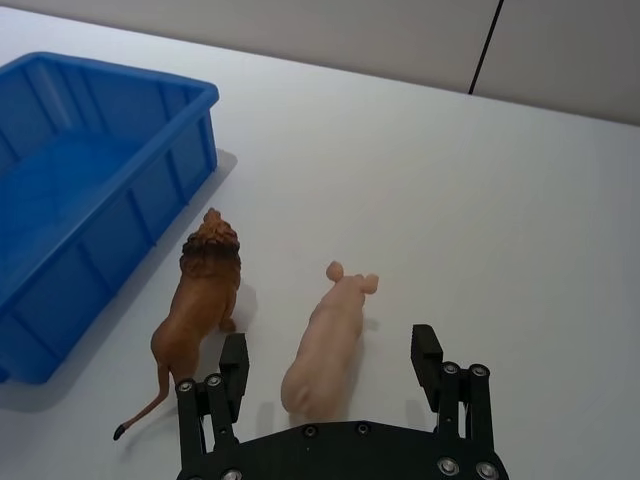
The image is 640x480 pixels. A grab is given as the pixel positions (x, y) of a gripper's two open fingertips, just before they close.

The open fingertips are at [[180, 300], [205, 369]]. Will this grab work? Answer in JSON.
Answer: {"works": false, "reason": "finger_hits_object"}

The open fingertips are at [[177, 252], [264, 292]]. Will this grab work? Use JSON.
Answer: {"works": true}

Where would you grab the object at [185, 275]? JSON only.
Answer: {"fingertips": [[155, 320], [230, 346]]}

